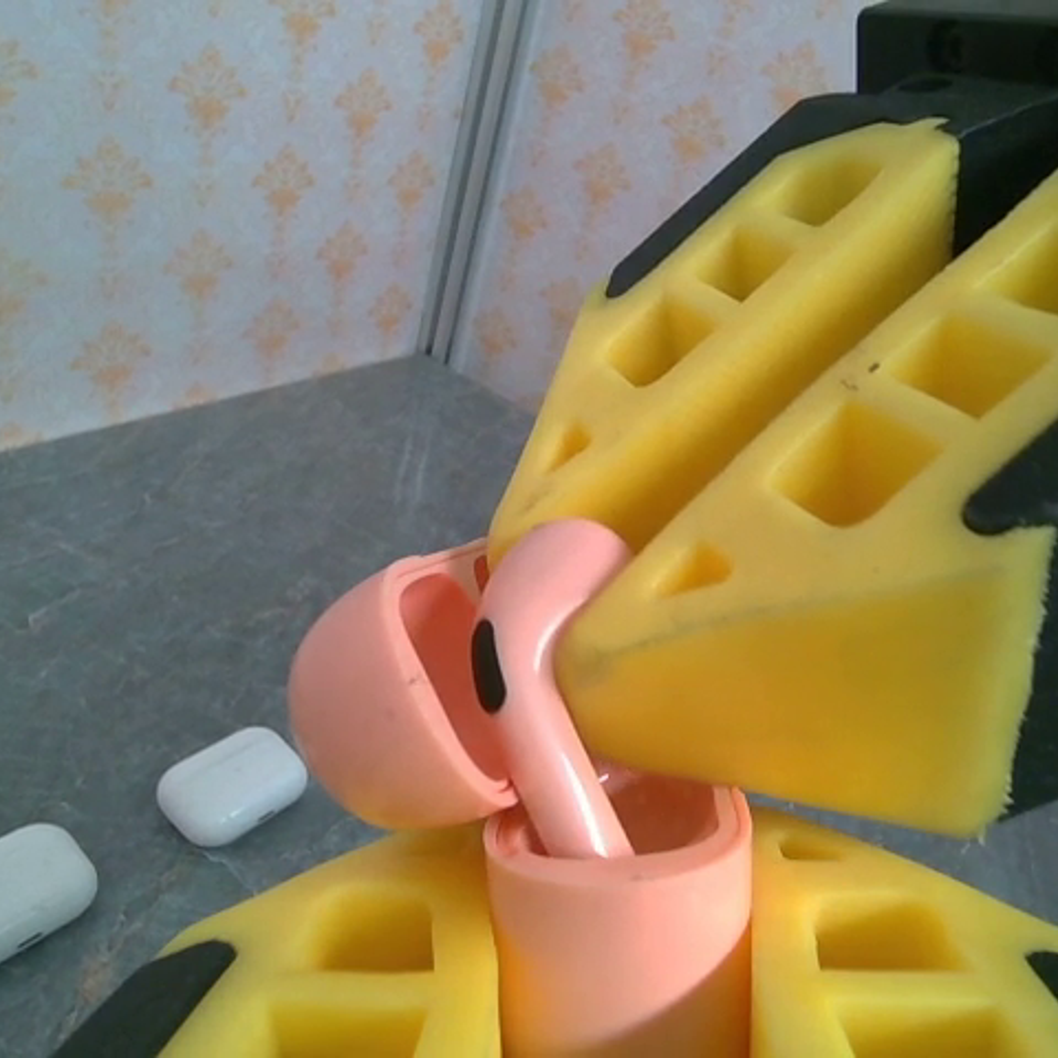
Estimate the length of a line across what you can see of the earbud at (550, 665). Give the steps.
Real size ≈ 2.7 cm
Edges: (548, 526), (555, 856)
Apparent size = √((555 - 548)² + (856 - 526)²) = 330 px
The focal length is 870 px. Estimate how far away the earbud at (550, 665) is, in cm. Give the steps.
Depth = focal length × real size / apparent size = 870 × 2.7 / 330 = 7.1 cm
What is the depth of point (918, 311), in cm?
7.3
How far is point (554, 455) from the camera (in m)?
0.09
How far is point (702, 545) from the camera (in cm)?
6.9
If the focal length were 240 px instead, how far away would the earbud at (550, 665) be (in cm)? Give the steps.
Depth = focal length × real size / apparent size = 240 × 2.7 / 330 = 2.0 cm
